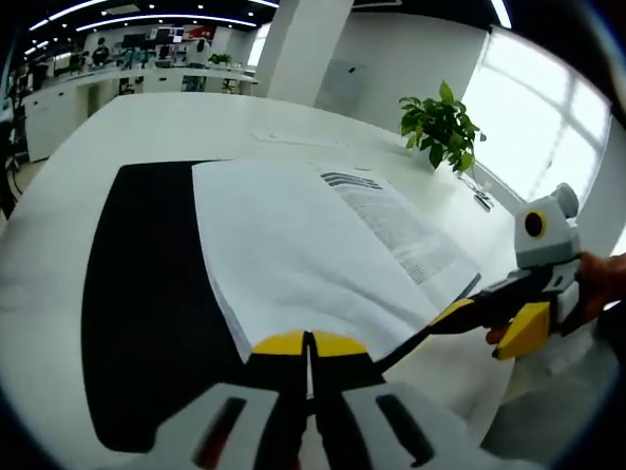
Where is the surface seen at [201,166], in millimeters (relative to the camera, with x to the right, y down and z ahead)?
(-155, -94, 270)

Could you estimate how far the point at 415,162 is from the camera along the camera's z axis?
815 mm

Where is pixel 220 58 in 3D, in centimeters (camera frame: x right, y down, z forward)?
(-216.5, -411.7, 365.0)

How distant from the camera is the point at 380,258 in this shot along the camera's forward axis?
0.234m

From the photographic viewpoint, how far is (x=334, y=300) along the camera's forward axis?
17.5 cm

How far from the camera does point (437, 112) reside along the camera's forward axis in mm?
709

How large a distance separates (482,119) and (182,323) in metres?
2.758

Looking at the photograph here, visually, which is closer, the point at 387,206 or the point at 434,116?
the point at 387,206

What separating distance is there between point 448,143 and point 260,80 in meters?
2.670

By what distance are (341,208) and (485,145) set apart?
247.5 centimetres

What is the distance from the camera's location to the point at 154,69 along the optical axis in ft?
4.985

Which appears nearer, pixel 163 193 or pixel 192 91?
pixel 163 193

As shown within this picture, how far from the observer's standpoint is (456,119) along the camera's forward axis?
69.0 cm

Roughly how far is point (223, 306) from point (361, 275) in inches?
5.01

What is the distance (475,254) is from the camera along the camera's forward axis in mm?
362

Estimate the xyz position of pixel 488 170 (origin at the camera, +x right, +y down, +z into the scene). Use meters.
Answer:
(1.864, -0.663, 1.745)

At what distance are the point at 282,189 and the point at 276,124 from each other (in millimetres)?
367

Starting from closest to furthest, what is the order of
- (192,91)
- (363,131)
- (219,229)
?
(219,229) < (363,131) < (192,91)

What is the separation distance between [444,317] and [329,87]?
3729mm

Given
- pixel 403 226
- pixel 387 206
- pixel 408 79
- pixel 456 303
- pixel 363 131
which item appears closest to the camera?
pixel 456 303

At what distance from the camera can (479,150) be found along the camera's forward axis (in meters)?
1.774

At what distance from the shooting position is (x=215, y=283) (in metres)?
0.154

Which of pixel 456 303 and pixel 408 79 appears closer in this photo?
pixel 456 303
